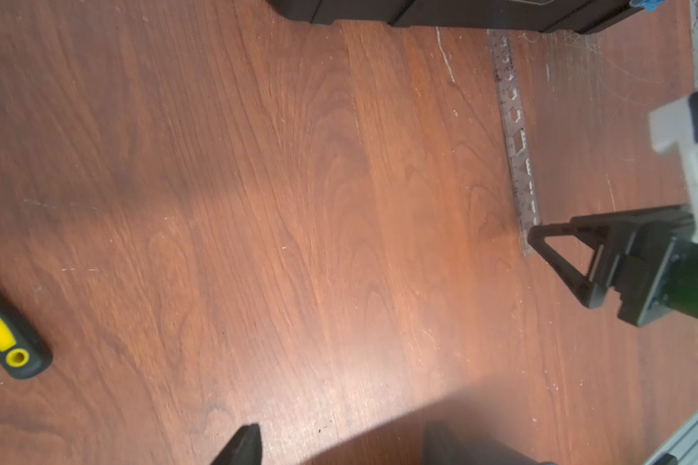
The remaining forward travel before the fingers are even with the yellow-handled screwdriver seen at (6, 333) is 5.7 centimetres.
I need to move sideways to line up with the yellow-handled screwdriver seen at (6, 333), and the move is 17.0 centimetres to the left.
